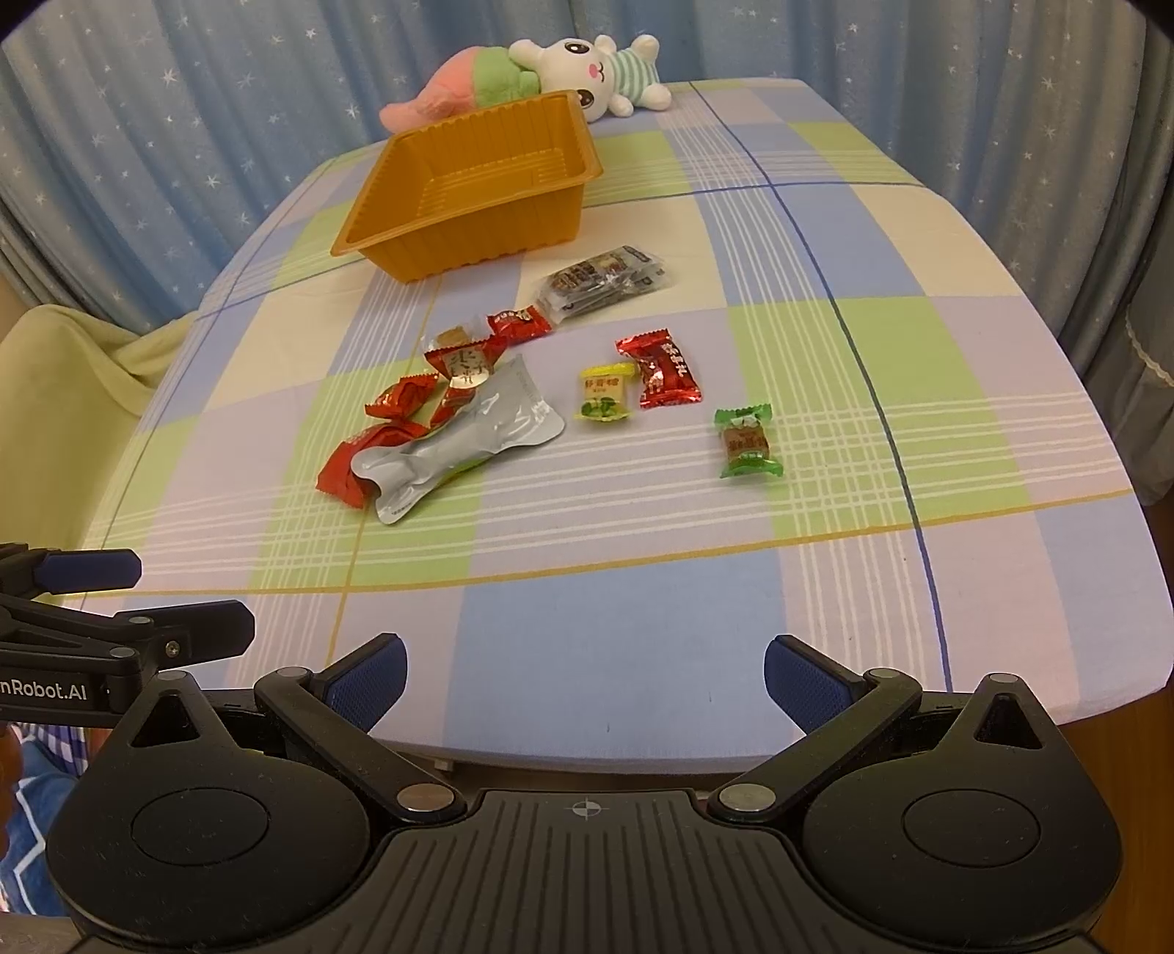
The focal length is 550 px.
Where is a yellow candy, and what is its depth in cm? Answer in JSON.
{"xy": [604, 392], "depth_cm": 29.4}
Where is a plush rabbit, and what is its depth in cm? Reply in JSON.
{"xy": [587, 74], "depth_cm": 50.4}
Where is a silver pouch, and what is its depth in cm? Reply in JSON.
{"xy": [469, 439], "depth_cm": 28.5}
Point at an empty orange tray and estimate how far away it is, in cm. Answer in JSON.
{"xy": [469, 235], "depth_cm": 37.8}
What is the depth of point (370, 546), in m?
0.29
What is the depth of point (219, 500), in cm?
33.5
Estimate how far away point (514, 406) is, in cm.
29.4
